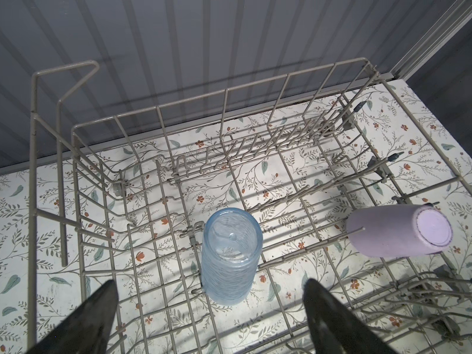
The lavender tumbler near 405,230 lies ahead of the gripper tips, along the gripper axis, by 13.9 cm.
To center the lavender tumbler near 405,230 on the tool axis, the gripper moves 25.7 cm to the right and 8.8 cm down.
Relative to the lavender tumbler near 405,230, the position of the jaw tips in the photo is lower.
